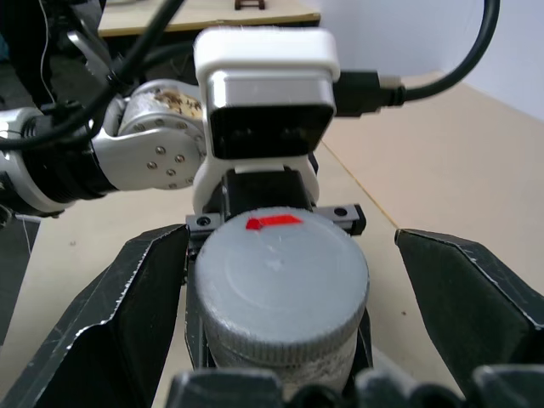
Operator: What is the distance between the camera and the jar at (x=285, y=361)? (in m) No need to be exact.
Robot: 0.08
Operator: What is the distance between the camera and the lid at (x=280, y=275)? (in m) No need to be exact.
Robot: 0.09
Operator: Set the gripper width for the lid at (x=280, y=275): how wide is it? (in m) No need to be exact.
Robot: 0.04
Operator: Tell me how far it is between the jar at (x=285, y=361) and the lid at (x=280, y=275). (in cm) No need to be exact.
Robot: 2
